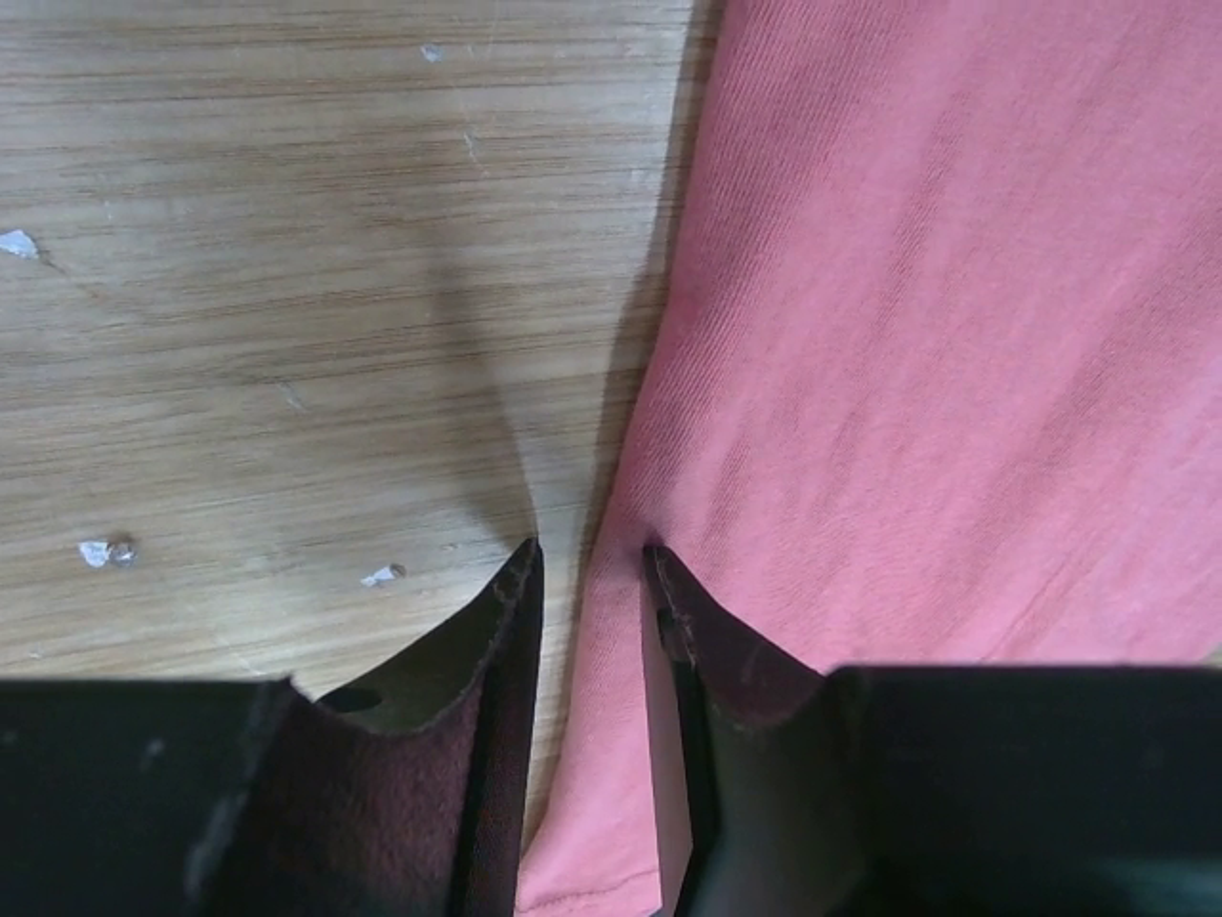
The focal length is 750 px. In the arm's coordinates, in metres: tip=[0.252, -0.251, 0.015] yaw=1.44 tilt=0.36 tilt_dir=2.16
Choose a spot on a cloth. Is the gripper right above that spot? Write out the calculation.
Cloth: at (927, 430)
Going straight down, the gripper lands at: (594, 549)
Offset right in the picture ≈ 0.074 m
Offset up in the picture ≈ 0.015 m
Picture right, in the arm's axes = (cos(yaw), sin(yaw)) = (cos(1.44), sin(1.44)) = (0.130, 0.991)
Picture up, in the arm's axes = (-sin(yaw), cos(yaw)) = (-0.991, 0.130)
Move = offset right · picture right + offset up · picture up = 0.074 · (0.130, 0.991) + 0.015 · (-0.991, 0.130) = (-0.005, 0.075) m
Goal = tip + move = (0.252, -0.251) + (-0.005, 0.075) = (0.247, -0.176) m
Distance to move = √((-0.005)² + 0.075²) = 0.075 m
Lined up (within 0.02 m)? 0.075 ≥ 0.02, so no
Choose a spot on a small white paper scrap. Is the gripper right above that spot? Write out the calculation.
Small white paper scrap: at (96, 553)
Going straight down, the gripper lands at: (594, 549)
Offset right in the picture ≈ -0.084 m
Offset up in the picture ≈ 0.017 m
Picture right, in the arm's axes = (cos(yaw), sin(yaw)) = (cos(1.44), sin(1.44)) = (0.130, 0.991)
Picture up, in the arm's axes = (-sin(yaw), cos(yaw)) = (-0.991, 0.130)
Move = offset right · picture right + offset up · picture up = -0.084 · (0.130, 0.991) + 0.017 · (-0.991, 0.130) = (-0.028, -0.081) m
Goal = tip + move = (0.252, -0.251) + (-0.028, -0.081) = (0.224, -0.332) m
Distance to move = √((-0.028)² + (-0.081)²) = 0.086 m
Lined up (within 0.02 m)? 0.086 ≥ 0.02, so no
